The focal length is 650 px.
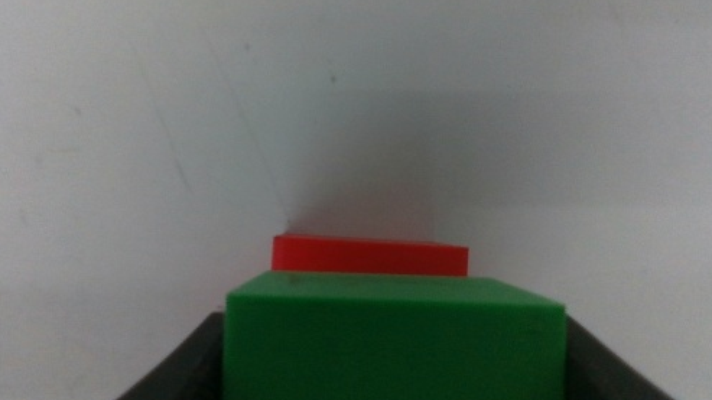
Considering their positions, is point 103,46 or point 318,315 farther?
point 103,46

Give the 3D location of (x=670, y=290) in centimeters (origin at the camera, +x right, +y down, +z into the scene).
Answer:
(10.4, 3.0, 21.9)

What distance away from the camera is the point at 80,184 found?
0.20 metres

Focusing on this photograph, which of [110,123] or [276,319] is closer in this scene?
[276,319]

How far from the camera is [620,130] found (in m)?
0.22

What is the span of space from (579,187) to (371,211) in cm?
6.9

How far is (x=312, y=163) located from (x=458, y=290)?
0.09 m

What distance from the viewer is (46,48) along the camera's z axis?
203mm

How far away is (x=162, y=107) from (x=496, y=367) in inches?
5.56

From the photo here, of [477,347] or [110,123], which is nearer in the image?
[477,347]

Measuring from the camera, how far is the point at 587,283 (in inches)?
8.56

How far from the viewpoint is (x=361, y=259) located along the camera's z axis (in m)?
0.20

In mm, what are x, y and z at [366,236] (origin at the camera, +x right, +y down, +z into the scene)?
(3, 12, 211)

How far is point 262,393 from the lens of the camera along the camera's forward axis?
0.347ft

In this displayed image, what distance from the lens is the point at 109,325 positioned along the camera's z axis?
0.21m

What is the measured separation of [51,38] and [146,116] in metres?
0.04

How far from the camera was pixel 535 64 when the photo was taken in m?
0.22

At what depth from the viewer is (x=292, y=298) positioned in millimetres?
108

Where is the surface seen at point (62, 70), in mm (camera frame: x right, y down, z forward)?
(-91, -41, 203)

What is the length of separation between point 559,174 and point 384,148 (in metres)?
0.06

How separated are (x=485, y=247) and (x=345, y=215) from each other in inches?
1.86
